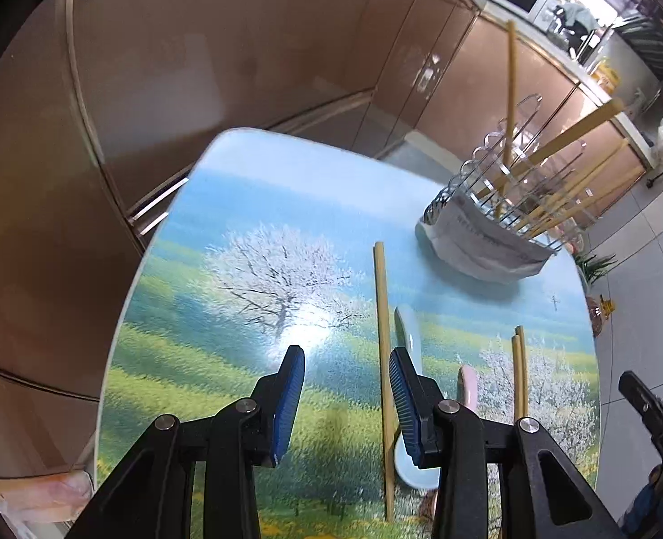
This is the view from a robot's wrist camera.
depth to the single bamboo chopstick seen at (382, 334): 21 cm
